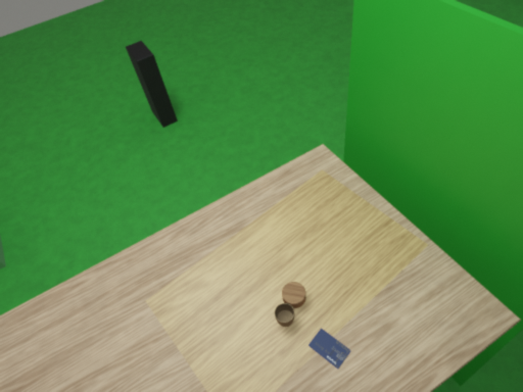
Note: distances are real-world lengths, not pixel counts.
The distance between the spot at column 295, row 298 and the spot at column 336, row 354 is 15.8 centimetres.
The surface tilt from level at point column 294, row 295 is 0°.
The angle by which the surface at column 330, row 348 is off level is 0°.
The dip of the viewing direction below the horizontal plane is 50°.
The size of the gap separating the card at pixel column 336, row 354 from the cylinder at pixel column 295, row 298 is 7.2 centimetres.
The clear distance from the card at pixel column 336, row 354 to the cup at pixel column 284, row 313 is 6.0 centimetres.
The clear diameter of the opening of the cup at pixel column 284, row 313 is 4.7 centimetres.
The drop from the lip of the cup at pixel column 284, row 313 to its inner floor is 3.4 centimetres.
